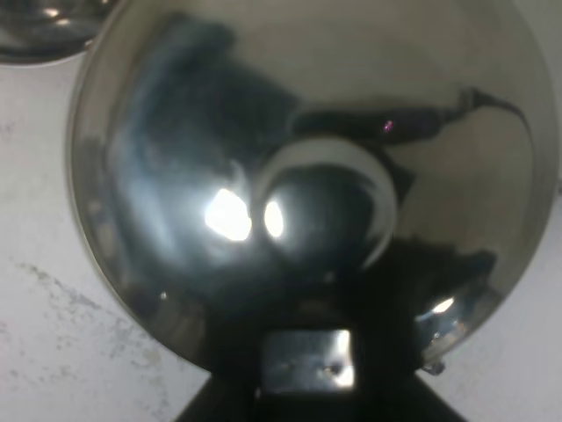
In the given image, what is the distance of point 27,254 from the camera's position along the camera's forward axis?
7.30 inches

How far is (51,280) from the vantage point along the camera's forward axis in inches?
7.38

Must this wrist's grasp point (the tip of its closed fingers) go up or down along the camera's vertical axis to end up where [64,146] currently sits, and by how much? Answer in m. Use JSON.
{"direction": "up", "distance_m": 0.051}

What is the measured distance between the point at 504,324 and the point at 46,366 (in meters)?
0.164

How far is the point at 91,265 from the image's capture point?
0.182 metres

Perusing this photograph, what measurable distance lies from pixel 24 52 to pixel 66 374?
0.113 metres

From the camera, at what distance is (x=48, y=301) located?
190mm

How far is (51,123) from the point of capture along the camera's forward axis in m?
0.173

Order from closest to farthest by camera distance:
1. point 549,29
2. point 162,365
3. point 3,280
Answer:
point 162,365, point 549,29, point 3,280

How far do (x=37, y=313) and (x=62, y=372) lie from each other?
0.024m

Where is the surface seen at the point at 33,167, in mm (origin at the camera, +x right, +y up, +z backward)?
(-82, 15, -177)

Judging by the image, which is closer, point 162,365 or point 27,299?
point 162,365

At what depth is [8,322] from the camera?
0.192 meters

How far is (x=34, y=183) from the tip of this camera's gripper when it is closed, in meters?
0.110

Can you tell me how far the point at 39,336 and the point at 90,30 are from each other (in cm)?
10.8

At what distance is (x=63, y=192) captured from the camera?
17.9cm

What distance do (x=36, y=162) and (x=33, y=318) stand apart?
5.7 cm

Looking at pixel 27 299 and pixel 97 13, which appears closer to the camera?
pixel 97 13

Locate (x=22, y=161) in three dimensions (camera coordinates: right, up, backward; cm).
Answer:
(-8.5, 1.7, -17.7)

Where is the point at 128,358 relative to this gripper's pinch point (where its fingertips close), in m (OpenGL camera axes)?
(-0.058, -0.023, -0.074)

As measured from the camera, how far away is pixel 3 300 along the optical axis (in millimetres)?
190

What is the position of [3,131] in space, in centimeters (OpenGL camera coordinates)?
(-9.1, 2.6, -17.5)

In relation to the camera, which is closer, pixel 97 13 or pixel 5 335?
pixel 97 13

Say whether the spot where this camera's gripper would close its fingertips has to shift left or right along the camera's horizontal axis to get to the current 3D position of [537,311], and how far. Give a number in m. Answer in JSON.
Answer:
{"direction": "right", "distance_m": 0.085}

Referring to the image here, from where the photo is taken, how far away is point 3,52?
0.538 feet

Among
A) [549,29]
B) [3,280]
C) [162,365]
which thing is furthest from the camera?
[3,280]
